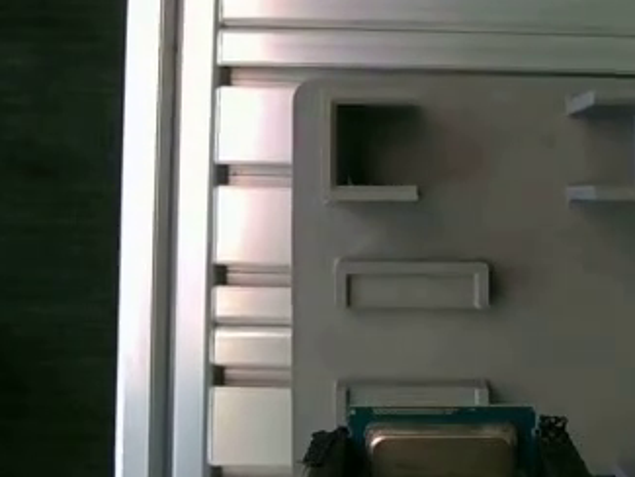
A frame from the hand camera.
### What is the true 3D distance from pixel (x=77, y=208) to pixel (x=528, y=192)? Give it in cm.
They're about 101.4 cm apart.

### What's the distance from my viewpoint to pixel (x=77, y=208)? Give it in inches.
Somewhere near 47.6 in.

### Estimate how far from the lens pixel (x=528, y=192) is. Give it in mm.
Somewhere near 297 mm.

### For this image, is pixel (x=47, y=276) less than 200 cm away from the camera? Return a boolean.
true

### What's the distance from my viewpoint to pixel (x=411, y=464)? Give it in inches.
I'd estimate 5.9 in.

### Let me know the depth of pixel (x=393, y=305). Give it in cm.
Close to 29.5 cm.

